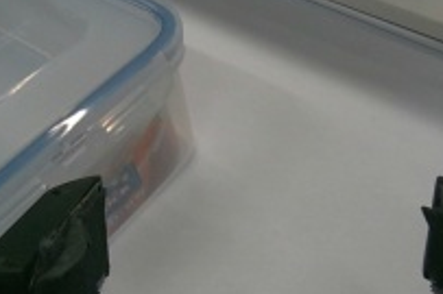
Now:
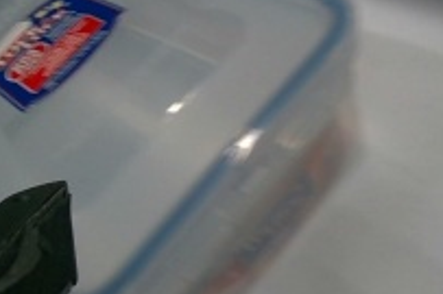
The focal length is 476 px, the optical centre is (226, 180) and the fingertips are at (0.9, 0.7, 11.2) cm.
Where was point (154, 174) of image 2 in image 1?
out of view
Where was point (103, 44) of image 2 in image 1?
out of view
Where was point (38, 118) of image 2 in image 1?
out of view
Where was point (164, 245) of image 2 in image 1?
out of view
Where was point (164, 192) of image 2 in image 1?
out of view
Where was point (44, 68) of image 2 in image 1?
out of view
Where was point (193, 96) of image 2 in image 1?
[25, 83]
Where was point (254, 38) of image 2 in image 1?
[86, 34]
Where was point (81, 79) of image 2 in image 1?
out of view
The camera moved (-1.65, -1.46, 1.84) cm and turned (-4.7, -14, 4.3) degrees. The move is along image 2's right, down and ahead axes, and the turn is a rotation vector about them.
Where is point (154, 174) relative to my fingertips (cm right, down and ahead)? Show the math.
Match in image 1: out of view, so can't triangulate
Depth ≈ 14.2 cm
Right of the camera = (x - centre x) × depth / focal length = (154 - 226) × 14.2 / 476 = -2.1 cm
Down from the camera = (y - centre y) × depth / focal length = (174 - 180) × 14.2 / 476 = -0.2 cm
From the fingertips = (right, down, depth) - fingertips = (-2.1, -0.2, 14.2) - (0.9, 0.7, 11.2) = (-3.0, -0.9, 3.0) cm
Is that point where the fingertips would close? no
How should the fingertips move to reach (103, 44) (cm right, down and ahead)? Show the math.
Match in image 1: out of view, so can't triangulate
Depth ≈ 17.8 cm
Right of the camera = (x - centre x) × depth / focal length = (103 - 226) × 17.8 / 476 = -4.6 cm
Down from the camera = (y - centre y) × depth / focal length = (44 - 180) × 17.8 / 476 = -5.1 cm
From the fingertips = (right, down, depth) - fingertips = (-4.6, -5.1, 17.8) - (0.9, 0.7, 11.2) = (-5.5, -5.8, 6.6) cm
Is that point where the fingertips would close? no
